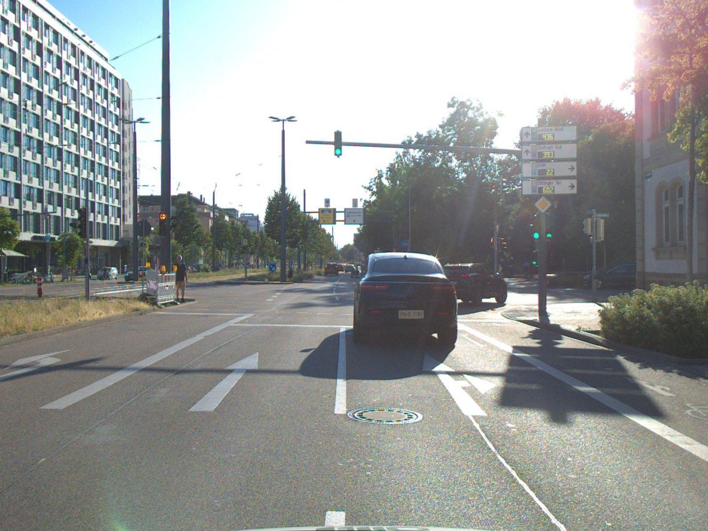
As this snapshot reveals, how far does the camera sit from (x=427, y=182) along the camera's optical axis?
241ft

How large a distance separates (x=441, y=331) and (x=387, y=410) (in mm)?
6360

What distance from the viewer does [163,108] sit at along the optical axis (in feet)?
85.7

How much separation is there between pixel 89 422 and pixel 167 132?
812 inches

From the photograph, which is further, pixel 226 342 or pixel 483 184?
pixel 483 184

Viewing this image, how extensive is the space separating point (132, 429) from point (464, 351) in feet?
24.0

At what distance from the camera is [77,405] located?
7.57 meters

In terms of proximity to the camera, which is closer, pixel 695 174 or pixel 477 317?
pixel 695 174

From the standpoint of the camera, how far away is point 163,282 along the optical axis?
79.9 ft

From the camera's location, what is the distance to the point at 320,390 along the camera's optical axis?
878cm

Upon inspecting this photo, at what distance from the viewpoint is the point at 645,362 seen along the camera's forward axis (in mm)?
11574

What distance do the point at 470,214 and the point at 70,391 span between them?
56.2 metres

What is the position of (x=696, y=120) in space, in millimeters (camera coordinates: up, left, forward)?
(2642, -6516, 13775)

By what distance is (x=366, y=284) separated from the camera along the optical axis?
13.2 meters

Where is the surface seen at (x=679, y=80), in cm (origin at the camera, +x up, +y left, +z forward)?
(305, -564, 1252)

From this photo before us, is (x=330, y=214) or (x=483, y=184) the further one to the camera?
(x=330, y=214)

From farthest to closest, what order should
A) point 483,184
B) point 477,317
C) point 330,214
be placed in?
point 330,214, point 483,184, point 477,317

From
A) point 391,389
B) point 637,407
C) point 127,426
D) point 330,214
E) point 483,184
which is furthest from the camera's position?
point 330,214

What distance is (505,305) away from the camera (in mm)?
26990

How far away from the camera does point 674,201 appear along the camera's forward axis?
2366 cm

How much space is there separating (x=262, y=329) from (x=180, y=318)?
419cm

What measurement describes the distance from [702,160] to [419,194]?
6155cm

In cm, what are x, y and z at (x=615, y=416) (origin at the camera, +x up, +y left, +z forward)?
(-150, -272, 751)
